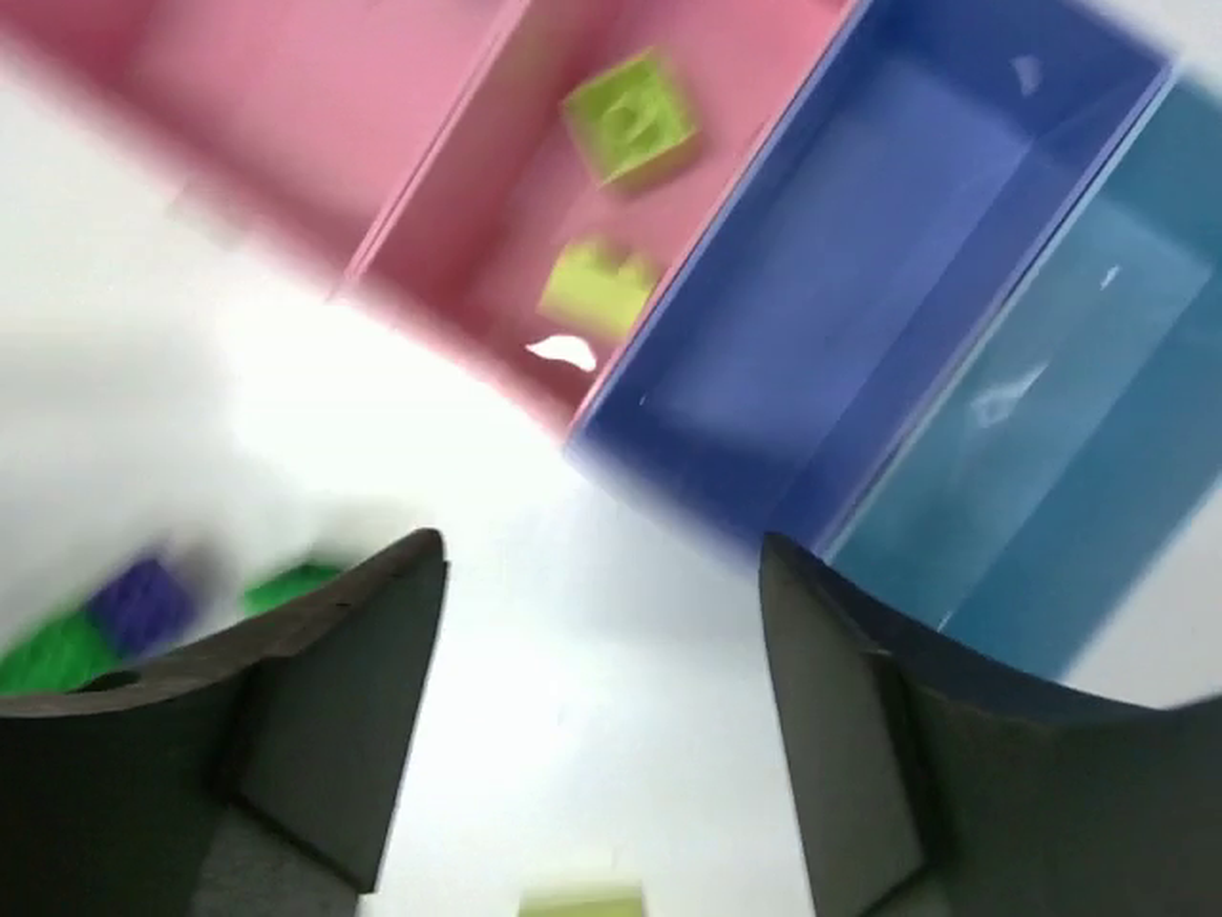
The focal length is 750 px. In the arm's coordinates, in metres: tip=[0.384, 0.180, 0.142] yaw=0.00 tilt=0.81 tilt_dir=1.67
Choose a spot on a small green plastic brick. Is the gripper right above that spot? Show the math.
Small green plastic brick: at (631, 119)
Where the gripper would land: (648, 482)
Error right in the image: about -0.005 m
Error up in the image: about 0.120 m
Image right, in the arm's axes = (cos(yaw), sin(yaw)) = (cos(0.00), sin(0.00)) = (1.000, 0.000)
Image up, in the arm's axes = (-sin(yaw), cos(yaw)) = (0.000, 1.000)
Move = error right * image right + error up * image up = -0.005 * (1.000, 0.000) + 0.120 * (0.000, 1.000) = (-0.005, 0.120) m
New position = tip + move = (0.384, 0.180) + (-0.005, 0.120) = (0.379, 0.300) m
Distance to move = sqrt((-0.005)^2 + 0.120^2) = 0.120 m
Lined up (within 0.02 m)? 0.120 >= 0.02, so no
